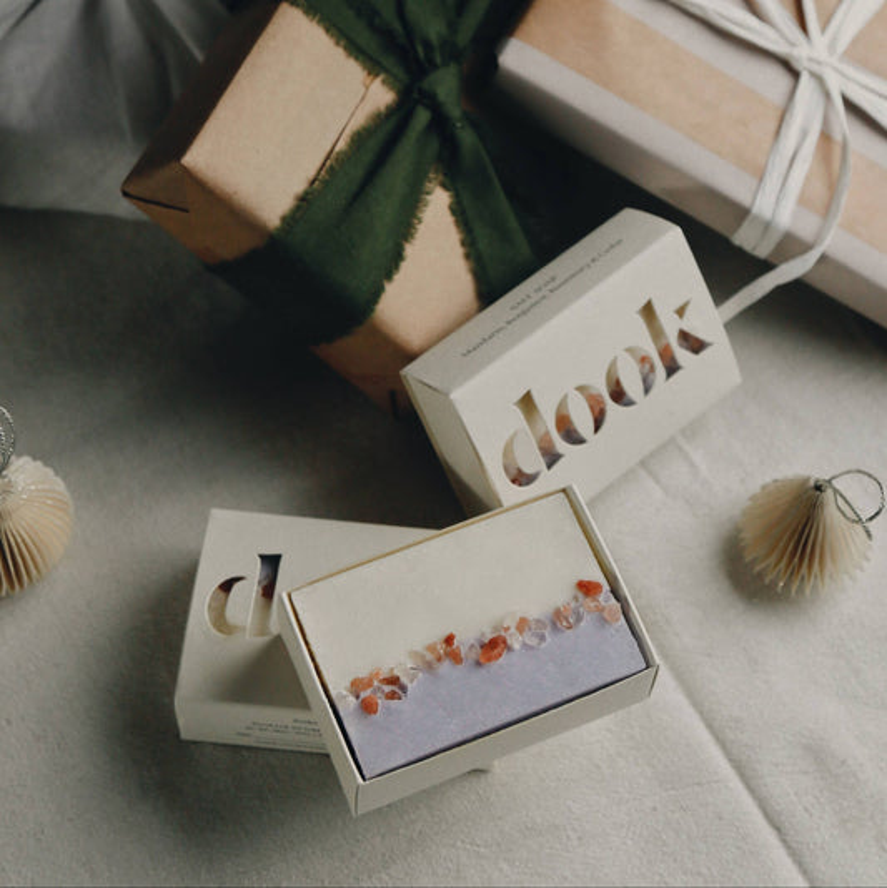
Question: What's the z-distance of the paper fan ornament at (806,531) from the camera in cm? Return JSON.
Answer: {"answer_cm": 51.7}

Question: Distance from camera: which is greater, the cream cardboard box at (465,647) or the surface at (563,213)? Return JSON.
Answer: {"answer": "surface at (563,213)"}

Question: Figure out the depth difference between the surface at (12,293) and the closer surface at (380,587)
Measure in cm. Return JSON.
Answer: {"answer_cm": 10.0}

Question: What's the distance from my viewpoint to the surface at (669,672) in cm? Return JSON.
Answer: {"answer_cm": 53.0}

